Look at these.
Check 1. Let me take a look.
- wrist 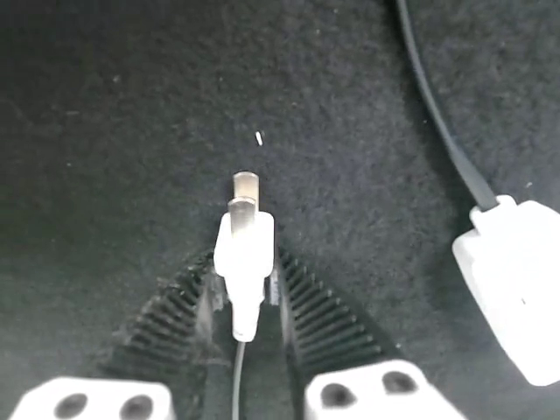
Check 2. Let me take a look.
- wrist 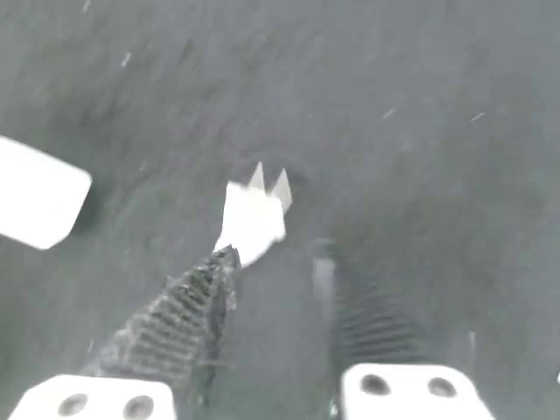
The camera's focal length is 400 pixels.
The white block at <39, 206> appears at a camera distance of 6.2 inches.
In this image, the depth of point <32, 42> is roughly 6.6 inches.
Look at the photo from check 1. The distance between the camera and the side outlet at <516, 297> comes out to 4.3 inches.
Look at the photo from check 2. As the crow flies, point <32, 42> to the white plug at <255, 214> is 4.7 inches.
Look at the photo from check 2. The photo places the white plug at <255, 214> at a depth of 7.4 inches.
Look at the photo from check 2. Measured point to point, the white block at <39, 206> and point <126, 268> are 1.8 inches apart.
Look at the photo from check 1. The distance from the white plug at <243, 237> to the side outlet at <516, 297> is 3.0 inches.
